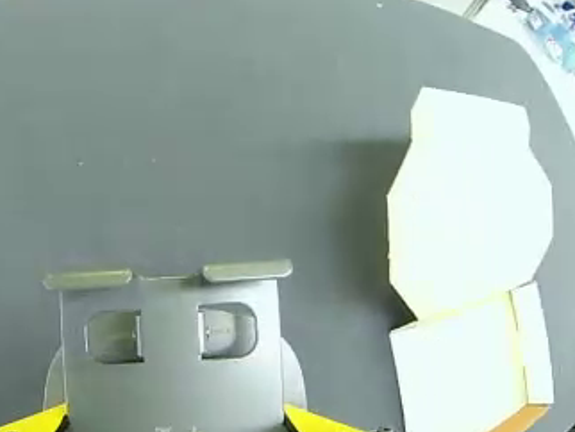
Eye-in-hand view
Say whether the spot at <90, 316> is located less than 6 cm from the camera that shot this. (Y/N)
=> N
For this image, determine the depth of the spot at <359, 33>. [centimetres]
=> 45.2 cm
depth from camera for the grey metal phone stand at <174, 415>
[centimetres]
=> 8.4 cm
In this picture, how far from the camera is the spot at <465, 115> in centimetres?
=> 28.3 cm
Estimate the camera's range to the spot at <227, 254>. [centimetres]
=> 29.0 cm
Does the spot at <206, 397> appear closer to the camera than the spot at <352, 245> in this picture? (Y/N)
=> Y
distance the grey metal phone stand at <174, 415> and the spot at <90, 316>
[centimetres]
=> 3.5 cm
